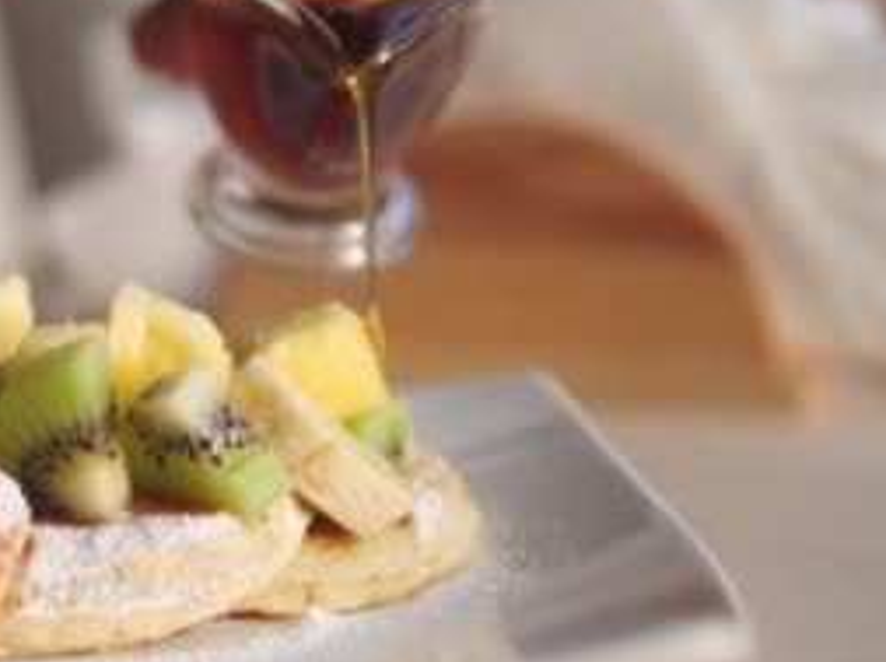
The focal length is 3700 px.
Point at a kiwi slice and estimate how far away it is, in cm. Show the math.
Location: (61, 432)
Edges: (43, 355), (78, 520)
Apparent size = √((78 − 43)² + (520 − 355)²) = 169 px
Real size ≈ 2.6 cm
Depth = focal length × real size / apparent size = 3700 × 2.6 / 169 = 56.9 cm
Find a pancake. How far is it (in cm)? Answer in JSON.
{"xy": [138, 579], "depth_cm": 55.9}
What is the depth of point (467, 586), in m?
0.590
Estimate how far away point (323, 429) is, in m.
0.599
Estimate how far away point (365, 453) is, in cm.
59.9
